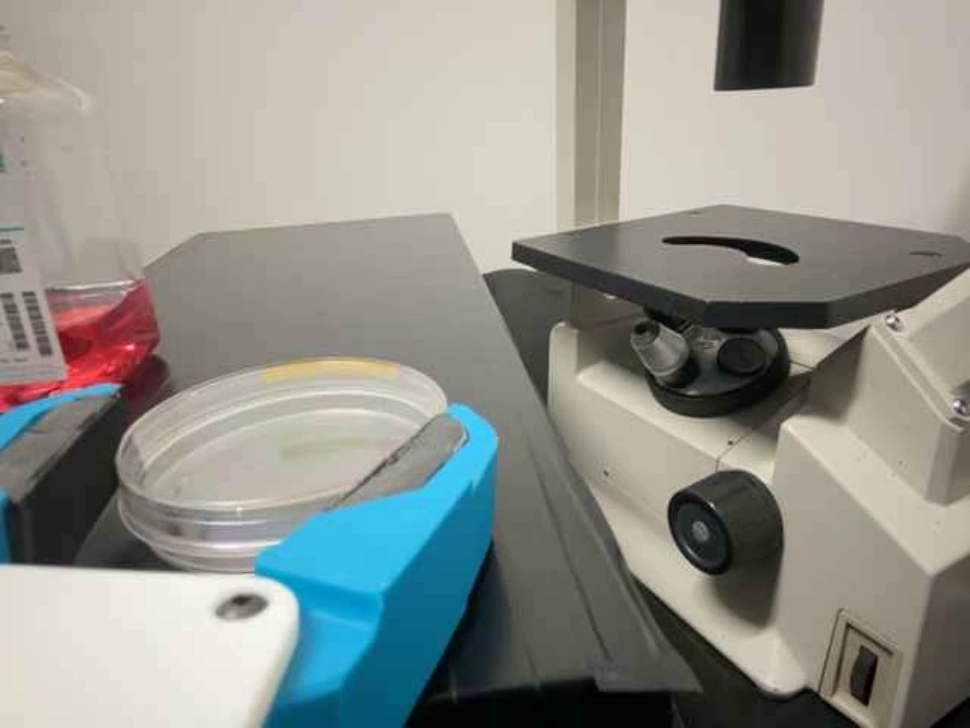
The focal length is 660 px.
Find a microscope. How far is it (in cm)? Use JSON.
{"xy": [760, 367], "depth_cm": 33.2}
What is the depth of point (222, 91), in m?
0.909
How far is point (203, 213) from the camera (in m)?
0.965
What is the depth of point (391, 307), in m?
0.362
